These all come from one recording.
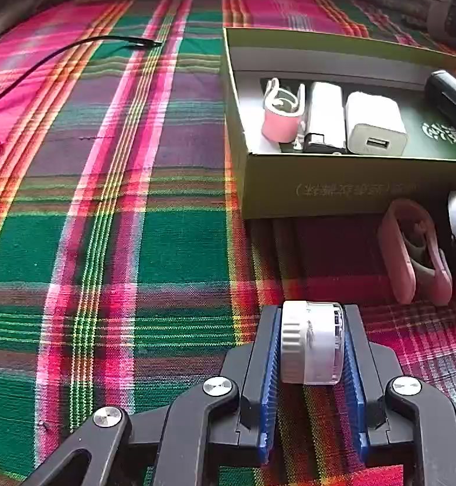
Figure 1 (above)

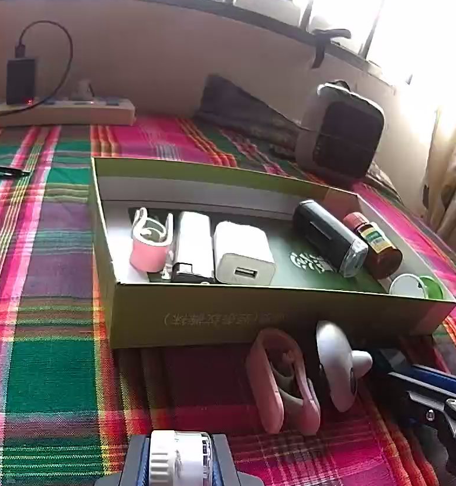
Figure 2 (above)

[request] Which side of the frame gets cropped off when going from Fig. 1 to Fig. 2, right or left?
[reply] left
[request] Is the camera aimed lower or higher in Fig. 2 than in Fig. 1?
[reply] higher
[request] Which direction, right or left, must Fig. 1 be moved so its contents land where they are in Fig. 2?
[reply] left
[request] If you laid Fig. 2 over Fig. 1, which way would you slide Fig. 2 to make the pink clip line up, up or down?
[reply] up
